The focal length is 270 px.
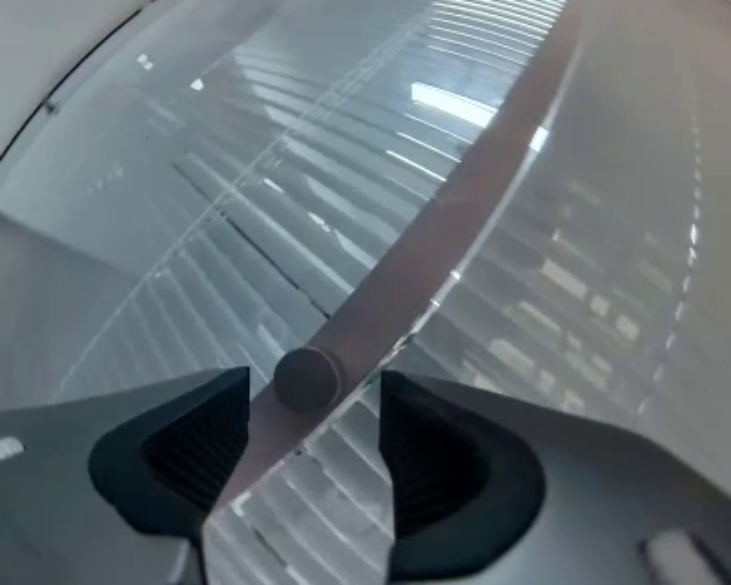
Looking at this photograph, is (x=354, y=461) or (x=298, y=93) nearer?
(x=354, y=461)

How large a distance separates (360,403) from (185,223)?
216 mm

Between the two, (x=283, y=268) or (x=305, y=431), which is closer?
(x=305, y=431)

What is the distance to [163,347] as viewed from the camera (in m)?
0.184

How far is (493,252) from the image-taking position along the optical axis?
0.178 m

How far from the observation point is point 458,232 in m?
0.152

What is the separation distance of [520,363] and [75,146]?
2.433 feet

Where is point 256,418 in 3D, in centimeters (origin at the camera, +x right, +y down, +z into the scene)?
(-5.3, 6.6, 13.1)

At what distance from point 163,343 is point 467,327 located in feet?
0.725

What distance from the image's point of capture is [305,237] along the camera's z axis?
19.7 cm

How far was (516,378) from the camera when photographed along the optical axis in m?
0.159

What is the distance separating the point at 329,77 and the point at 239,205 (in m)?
0.183

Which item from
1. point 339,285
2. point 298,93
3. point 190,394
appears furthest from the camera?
point 298,93

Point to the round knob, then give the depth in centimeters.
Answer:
(308, 378), 12.8 centimeters

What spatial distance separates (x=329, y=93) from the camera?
240 mm

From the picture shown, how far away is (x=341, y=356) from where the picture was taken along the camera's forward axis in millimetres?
143

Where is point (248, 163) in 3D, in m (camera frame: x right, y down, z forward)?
(-0.111, -0.123, 0.228)

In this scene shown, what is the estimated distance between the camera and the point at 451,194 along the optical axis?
0.516 feet
